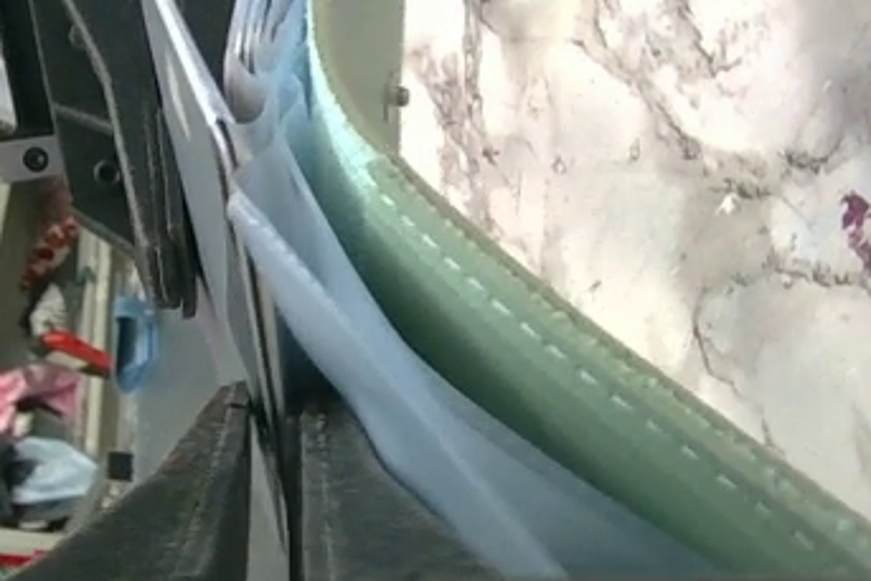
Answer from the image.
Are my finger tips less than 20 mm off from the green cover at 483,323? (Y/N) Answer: N
